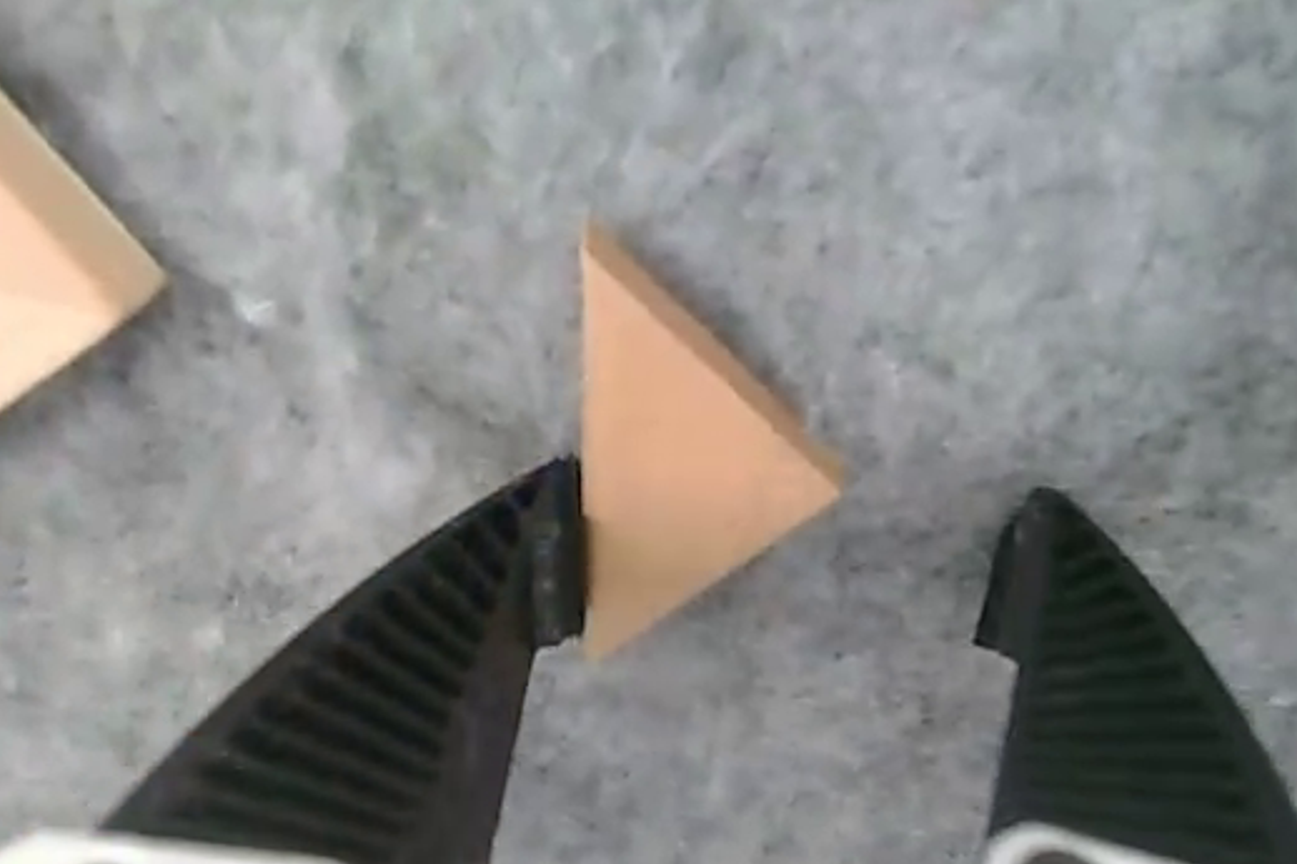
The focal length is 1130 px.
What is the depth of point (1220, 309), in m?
0.11
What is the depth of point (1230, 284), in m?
0.11
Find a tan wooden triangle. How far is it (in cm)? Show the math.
Pixel: (687, 452)
Edge pixels: (581, 440), (809, 437)
Span in the image = sqrt((809 - 581)^2 + (440 - 437)^2) = 228 px
Physical span: about 2.2 cm
Depth = focal length * physical span / span in the image = 1130 * 2.2 / 228 = 10.9 cm
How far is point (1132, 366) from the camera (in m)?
0.11
